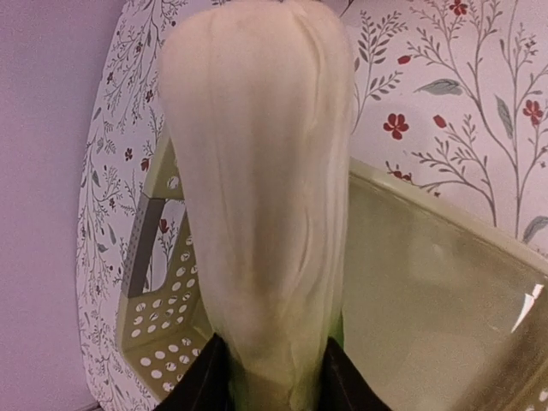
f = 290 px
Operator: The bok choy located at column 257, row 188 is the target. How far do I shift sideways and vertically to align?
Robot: Left: 0.2in; up: 2.3in.
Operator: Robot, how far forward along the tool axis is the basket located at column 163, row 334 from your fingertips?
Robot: 3.8in.
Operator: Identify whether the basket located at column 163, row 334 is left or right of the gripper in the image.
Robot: Left.
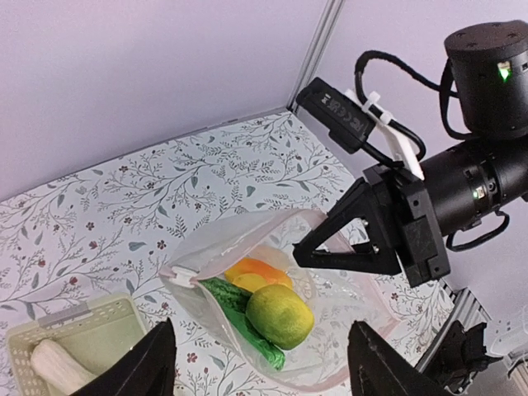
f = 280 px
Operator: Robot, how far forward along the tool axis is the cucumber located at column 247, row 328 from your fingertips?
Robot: 4.8in.
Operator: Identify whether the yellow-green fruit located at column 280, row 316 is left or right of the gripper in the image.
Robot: Right.
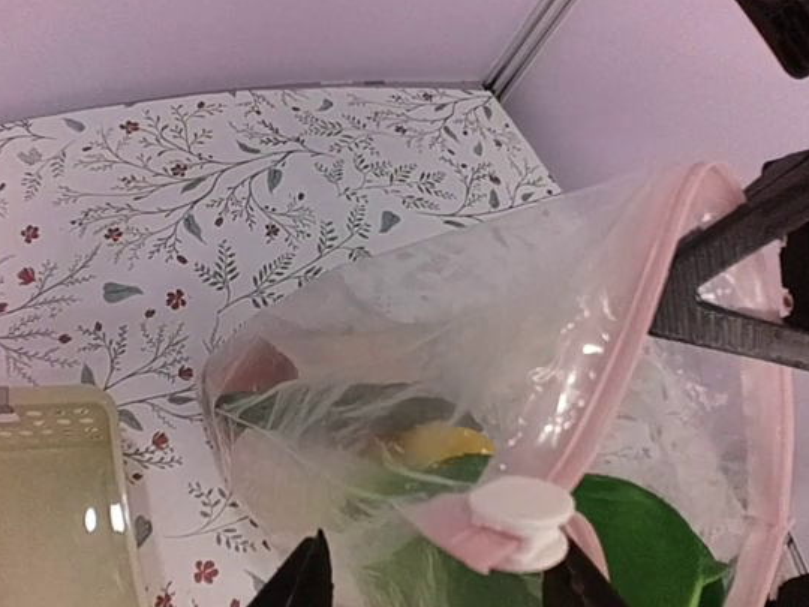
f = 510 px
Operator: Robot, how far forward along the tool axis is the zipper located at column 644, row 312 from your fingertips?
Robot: 0.8in.
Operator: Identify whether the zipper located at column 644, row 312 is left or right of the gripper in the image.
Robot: Right.
